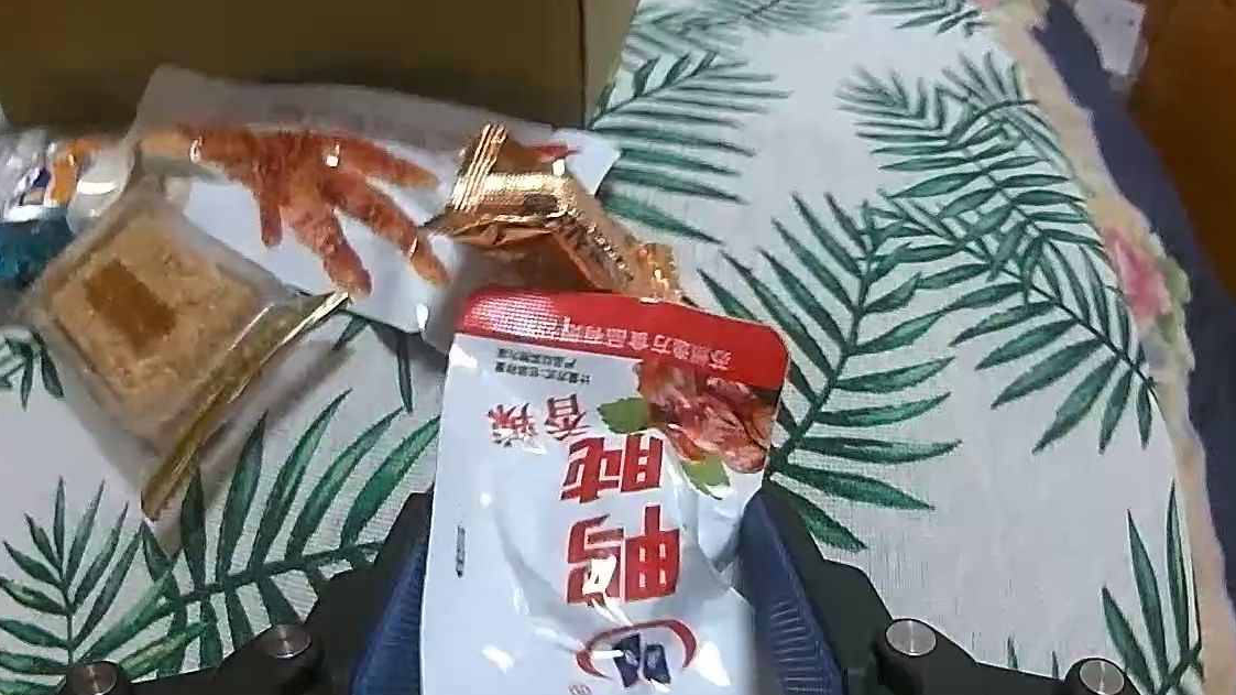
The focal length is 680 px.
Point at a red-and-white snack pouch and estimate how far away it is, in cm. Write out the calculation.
Position in the image: (602, 427)
Edges: (432, 519), (737, 525)
Size in the image = √((737 - 432)² + (525 - 519)²) = 305 px
Real size ≈ 5.1 cm
Depth = focal length · real size / size in the image = 680 · 5.1 / 305 = 11.4 cm
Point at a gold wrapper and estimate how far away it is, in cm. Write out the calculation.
Position in the image: (516, 204)
Edges: (458, 174), (684, 295)
Size in the image = √((684 - 458)² + (295 - 174)²) = 256 px
Real size ≈ 5.5 cm
Depth = focal length · real size / size in the image = 680 · 5.5 / 256 = 14.6 cm
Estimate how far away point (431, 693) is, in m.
0.087
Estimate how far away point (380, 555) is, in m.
0.094
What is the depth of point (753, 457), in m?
0.122
